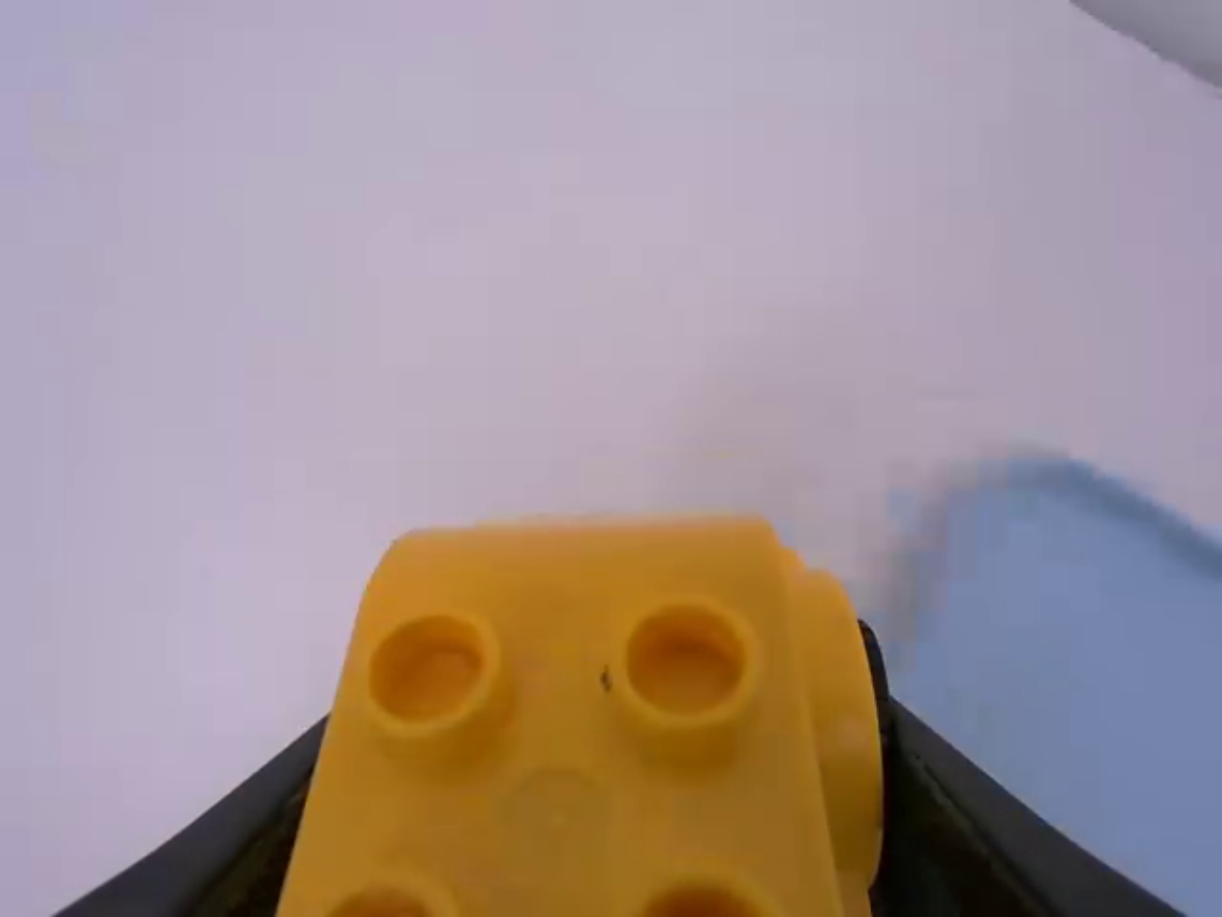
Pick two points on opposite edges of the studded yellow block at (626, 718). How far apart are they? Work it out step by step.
Real size ≈ 5.2 cm
Opposite edges: (331, 718), (875, 718)
Size in pixels = 875 - 331 = 544 px
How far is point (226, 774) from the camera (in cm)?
16.4
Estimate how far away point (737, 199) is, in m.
0.22
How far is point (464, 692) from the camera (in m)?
0.07
